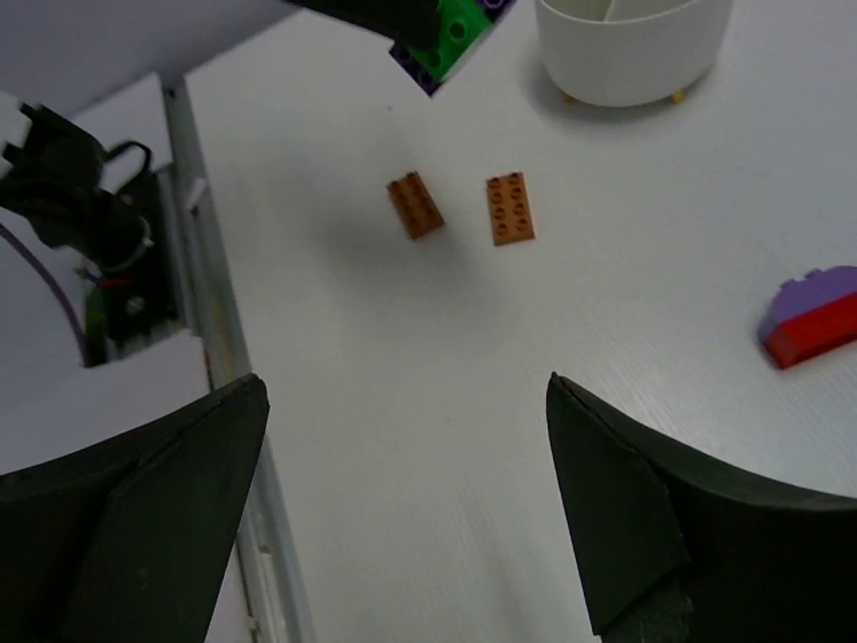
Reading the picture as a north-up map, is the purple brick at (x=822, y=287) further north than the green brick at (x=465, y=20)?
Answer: no
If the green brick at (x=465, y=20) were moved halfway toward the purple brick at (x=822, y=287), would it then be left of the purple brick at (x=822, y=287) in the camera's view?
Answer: yes
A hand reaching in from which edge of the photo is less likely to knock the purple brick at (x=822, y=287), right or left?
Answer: left
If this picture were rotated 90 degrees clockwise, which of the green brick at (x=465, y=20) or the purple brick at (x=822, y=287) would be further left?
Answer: the purple brick
